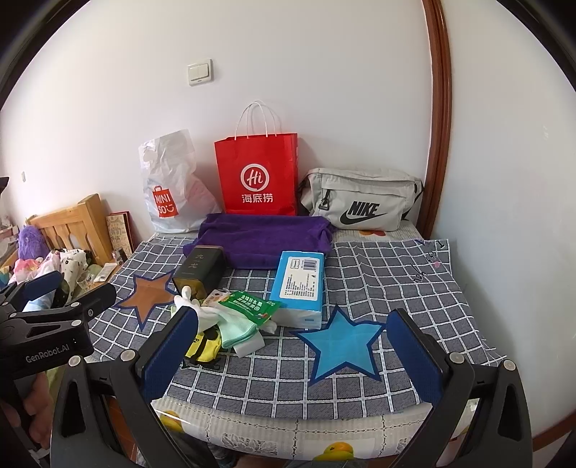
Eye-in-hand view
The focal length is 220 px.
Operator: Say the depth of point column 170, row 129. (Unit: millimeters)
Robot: 639 mm
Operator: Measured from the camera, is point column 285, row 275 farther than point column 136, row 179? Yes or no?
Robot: No
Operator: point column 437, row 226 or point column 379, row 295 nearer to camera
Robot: Point column 379, row 295
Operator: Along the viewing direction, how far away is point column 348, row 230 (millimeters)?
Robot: 662 mm
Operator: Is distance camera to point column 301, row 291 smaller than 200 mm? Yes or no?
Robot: No
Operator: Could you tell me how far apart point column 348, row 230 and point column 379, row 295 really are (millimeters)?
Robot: 277 mm
